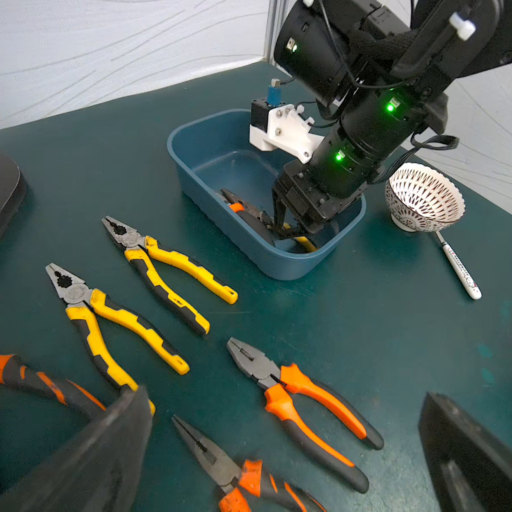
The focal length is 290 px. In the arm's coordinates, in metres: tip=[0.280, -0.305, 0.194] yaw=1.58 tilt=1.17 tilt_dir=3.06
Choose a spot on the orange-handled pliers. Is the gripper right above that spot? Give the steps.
Orange-handled pliers: pixel (277, 381)
Where the gripper would land: (243, 462)
Error right in the picture ≈ 0.026 m
Error up in the picture ≈ 0.059 m
Picture right, in the arm's axes = (cos(yaw), sin(yaw)) = (cos(1.58), sin(1.58)) = (-0.009, 1.000)
Picture up, in the arm's axes = (-sin(yaw), cos(yaw)) = (-1.000, -0.009)
Move = error right * picture right + error up * picture up = 0.026 * (-0.009, 1.000) + 0.059 * (-1.000, -0.009) = (-0.059, 0.025) m
New position = tip + move = (0.280, -0.305) + (-0.059, 0.025) = (0.221, -0.280) m
Length of the move = sqrt((-0.059)^2 + 0.025^2) = 0.064 m
Lined up (within 0.02 m)? 0.064 >= 0.02, so no
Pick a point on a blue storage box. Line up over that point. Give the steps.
Blue storage box: pixel (215, 155)
Where the gripper would land: (243, 462)
Error right in the picture ≈ -0.075 m
Error up in the picture ≈ 0.355 m
Picture right, in the arm's axes = (cos(yaw), sin(yaw)) = (cos(1.58), sin(1.58)) = (-0.009, 1.000)
Picture up, in the arm's axes = (-sin(yaw), cos(yaw)) = (-1.000, -0.009)
Move = error right * picture right + error up * picture up = -0.075 * (-0.009, 1.000) + 0.355 * (-1.000, -0.009) = (-0.354, -0.078) m
New position = tip + move = (0.280, -0.305) + (-0.354, -0.078) = (-0.074, -0.383) m
Length of the move = sqrt((-0.354)^2 + (-0.078)^2) = 0.362 m
Lined up before moving (within 0.02 m)? 0.362 >= 0.02, so no
